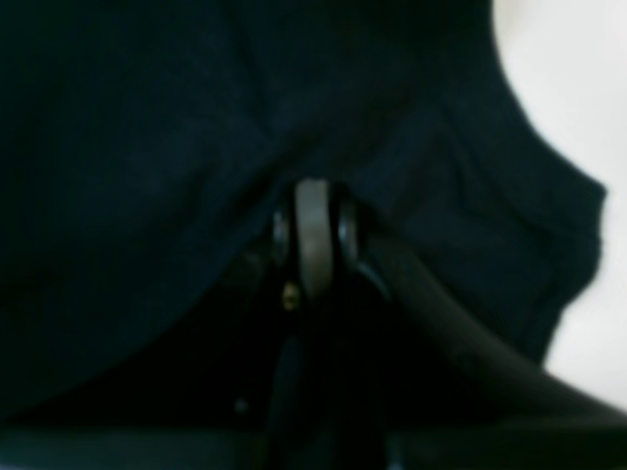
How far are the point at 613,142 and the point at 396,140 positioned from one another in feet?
0.287

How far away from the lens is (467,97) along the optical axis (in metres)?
0.127

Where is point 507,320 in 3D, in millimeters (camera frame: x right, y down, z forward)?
(69, 30, 124)

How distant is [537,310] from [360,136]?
0.288 feet

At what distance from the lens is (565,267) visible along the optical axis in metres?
0.124

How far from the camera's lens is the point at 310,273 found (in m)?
0.097

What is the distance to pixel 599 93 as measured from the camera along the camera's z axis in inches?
5.28

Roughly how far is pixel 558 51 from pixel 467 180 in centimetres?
6.7

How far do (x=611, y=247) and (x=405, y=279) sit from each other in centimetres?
11.3

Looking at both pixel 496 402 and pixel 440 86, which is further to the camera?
pixel 440 86

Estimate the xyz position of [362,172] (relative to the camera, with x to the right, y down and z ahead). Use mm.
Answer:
(18, -23, 127)

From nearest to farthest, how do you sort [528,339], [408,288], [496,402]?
[496,402], [408,288], [528,339]

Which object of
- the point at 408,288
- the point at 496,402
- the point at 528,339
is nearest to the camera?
the point at 496,402

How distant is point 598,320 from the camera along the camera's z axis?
0.133 meters

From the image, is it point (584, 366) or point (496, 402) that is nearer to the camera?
point (496, 402)

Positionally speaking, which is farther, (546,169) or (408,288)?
(546,169)

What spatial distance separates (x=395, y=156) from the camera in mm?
127

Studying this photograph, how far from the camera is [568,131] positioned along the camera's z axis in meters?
0.134

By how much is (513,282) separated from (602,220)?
1.84 inches

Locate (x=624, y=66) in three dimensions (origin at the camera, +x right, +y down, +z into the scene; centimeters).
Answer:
(12.2, -6.7, 13.4)

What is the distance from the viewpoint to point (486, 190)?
0.126m

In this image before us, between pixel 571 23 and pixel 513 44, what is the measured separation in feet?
0.084

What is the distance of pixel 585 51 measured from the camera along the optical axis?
5.31 inches
